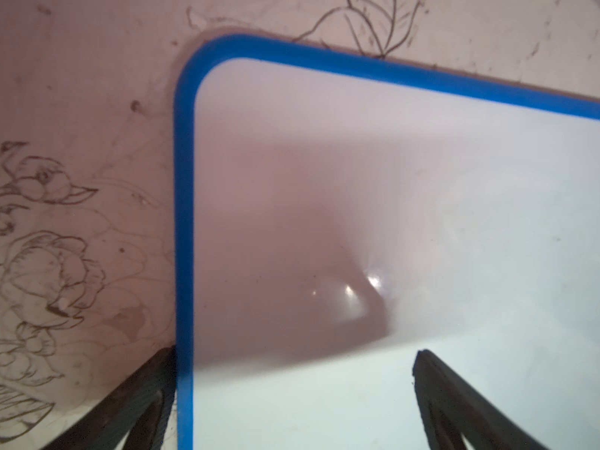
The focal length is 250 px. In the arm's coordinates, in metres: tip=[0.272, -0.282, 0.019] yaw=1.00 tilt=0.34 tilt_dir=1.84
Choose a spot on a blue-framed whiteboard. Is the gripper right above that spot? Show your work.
Blue-framed whiteboard: pixel (438, 197)
Spot straight below the gripper: (293, 348)
Error right in the image ~ 0.056 m
Error up in the image ~ 0.057 m
Image right, in the arm's axes = (cos(yaw), sin(yaw)) = (cos(1.00), sin(1.00)) = (0.540, 0.841)
Image up, in the arm's axes = (-sin(yaw), cos(yaw)) = (-0.841, 0.540)
Move = error right * image right + error up * image up = 0.056 * (0.540, 0.841) + 0.057 * (-0.841, 0.540) = (-0.018, 0.078) m
Goal = tip + move = (0.272, -0.282) + (-0.018, 0.078) = (0.254, -0.204) m
Length of the move = sqrt((-0.018)**2 + 0.078**2) = 0.080 m
Lined up (within 0.02 m)? 0.080 >= 0.02, so no
